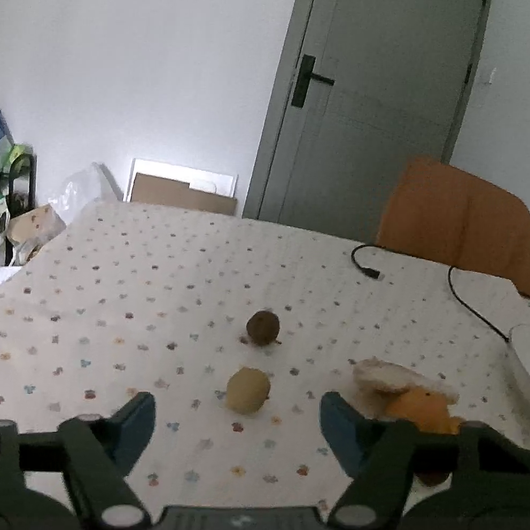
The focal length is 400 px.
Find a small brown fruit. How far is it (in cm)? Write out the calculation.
Location: (263, 328)
Edges: (250, 336), (278, 318)
Apparent span = √((278 − 250)² + (336 − 318)²) = 33 px
Real span ≈ 2.5 cm
Distance = focal length × real span ÷ apparent span = 400 × 2.5 ÷ 33 = 30.3 cm
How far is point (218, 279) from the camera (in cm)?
37.0
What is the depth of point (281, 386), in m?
0.263
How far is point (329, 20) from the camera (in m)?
1.283
